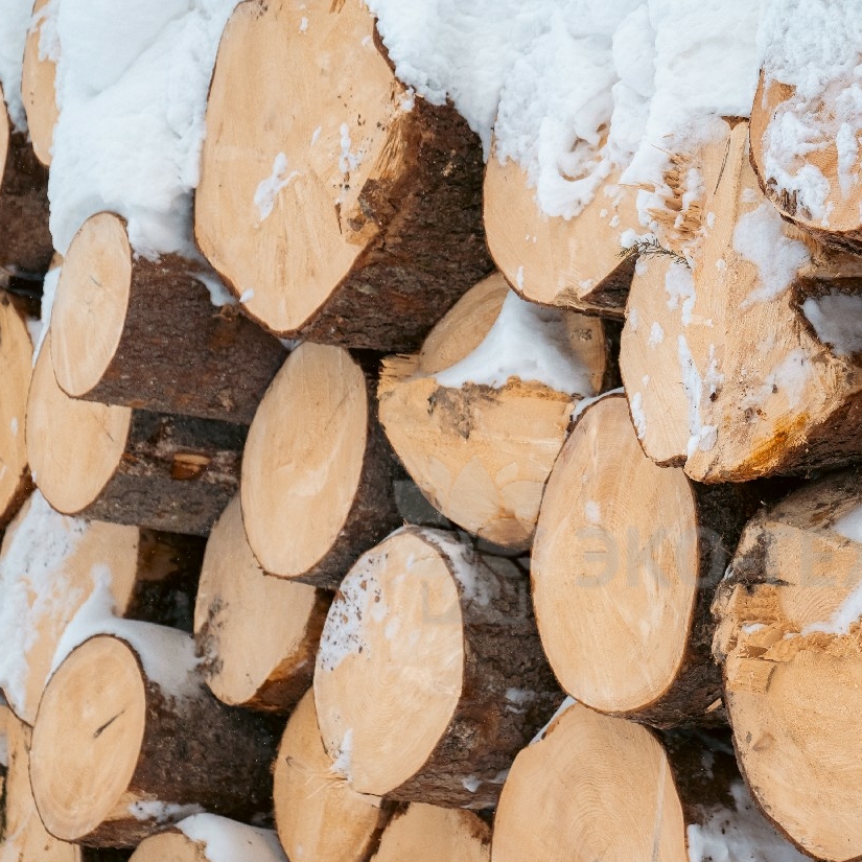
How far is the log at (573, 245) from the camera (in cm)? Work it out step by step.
Opposite edges: (483, 222), (635, 254)
Physical size: about 12.9 cm
Size in the image = sqrt((635 - 483)^2 + (254 - 222)^2) = 155 px
Focal length: about 1420 px
Distance from the camera = focal length * physical size / size in the image = 1420 * 12.9 / 155 = 118.2 cm
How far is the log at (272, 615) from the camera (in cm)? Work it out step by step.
Opposite edges: (238, 496), (287, 709)
Physical size: about 25.6 cm
Size in the image = sqrt((287 - 238)^2 + (709 - 496)^2) = 219 px
Distance from the camera = focal length * physical size / size in the image = 1420 * 25.6 / 219 = 166.0 cm
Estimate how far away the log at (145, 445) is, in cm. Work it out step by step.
Opposite edges: (27, 401), (235, 494)
Physical size: about 28.3 cm
Size in the image = sqrt((235 - 27)^2 + (494 - 401)^2) = 228 px
Distance from the camera = focal length * physical size / size in the image = 1420 * 28.3 / 228 = 176.3 cm
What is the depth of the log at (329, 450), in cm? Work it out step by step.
Opposite edges: (317, 343), (315, 585)
Physical size: about 25.7 cm
Size in the image = sqrt((317 - 315)^2 + (585 - 343)^2) = 242 px
Distance from the camera = focal length * physical size / size in the image = 1420 * 25.7 / 242 = 150.8 cm
